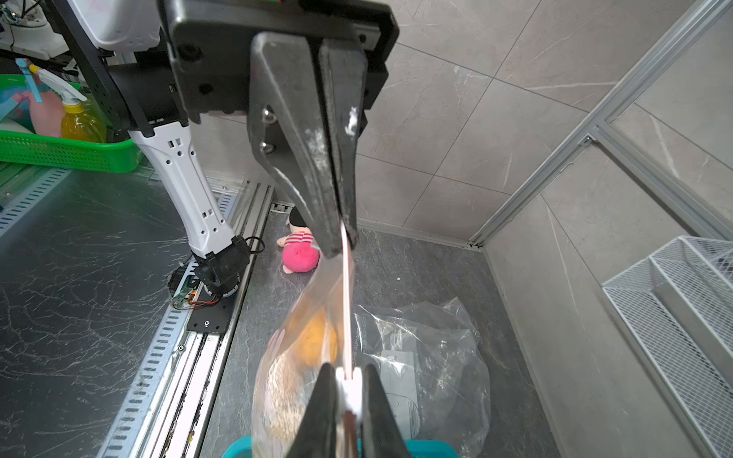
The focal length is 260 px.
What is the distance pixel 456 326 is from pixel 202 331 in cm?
50.7

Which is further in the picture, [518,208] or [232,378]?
[518,208]

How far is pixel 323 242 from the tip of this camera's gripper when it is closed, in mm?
50

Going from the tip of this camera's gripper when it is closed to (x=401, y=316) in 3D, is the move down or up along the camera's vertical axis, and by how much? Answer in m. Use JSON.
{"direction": "down", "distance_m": 0.127}

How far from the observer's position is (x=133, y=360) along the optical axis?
43.7cm

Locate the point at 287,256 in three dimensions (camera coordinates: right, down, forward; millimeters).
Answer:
(-154, 58, 599)

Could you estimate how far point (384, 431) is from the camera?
0.206ft

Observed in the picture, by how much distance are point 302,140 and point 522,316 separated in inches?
32.57

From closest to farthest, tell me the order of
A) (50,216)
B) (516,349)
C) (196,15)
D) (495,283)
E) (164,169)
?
(196,15) → (164,169) → (50,216) → (516,349) → (495,283)

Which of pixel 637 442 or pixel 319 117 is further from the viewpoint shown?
pixel 637 442

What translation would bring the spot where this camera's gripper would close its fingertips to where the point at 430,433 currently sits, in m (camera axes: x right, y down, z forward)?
(0.139, 0.295, 0.370)

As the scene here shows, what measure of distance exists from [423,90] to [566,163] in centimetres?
42.9

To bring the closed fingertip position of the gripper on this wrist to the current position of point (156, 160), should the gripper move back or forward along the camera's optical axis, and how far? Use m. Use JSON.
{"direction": "forward", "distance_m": 0.256}

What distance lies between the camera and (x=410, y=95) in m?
0.584

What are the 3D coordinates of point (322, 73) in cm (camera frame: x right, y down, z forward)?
(-1.3, -6.0, 10.6)

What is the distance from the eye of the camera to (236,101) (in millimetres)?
128

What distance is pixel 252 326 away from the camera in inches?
20.61

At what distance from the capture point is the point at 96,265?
50.7 centimetres

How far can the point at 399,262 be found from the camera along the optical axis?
0.732m

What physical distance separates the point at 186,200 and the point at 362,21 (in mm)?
368

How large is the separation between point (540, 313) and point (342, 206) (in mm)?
773

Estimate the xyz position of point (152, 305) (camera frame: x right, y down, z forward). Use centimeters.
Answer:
(-38.5, 13.7, 49.3)

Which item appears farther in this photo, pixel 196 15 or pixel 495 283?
pixel 495 283

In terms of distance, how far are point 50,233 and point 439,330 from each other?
816mm

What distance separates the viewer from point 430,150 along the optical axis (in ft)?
2.235

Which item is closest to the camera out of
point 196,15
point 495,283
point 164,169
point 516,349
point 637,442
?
point 196,15

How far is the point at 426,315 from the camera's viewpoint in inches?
21.93
